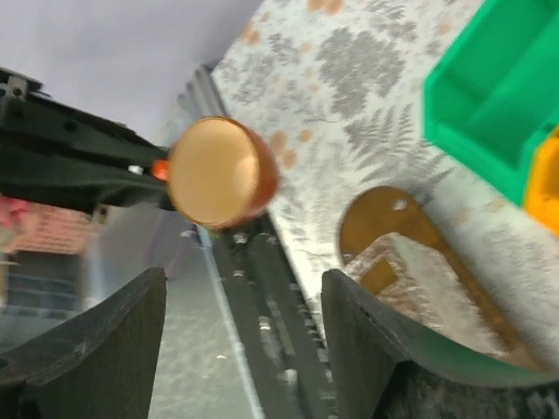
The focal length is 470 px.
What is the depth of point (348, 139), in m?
0.560
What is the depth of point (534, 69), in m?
0.410
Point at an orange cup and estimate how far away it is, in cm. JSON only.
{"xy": [223, 172], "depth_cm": 26.8}
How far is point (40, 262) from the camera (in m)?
1.105
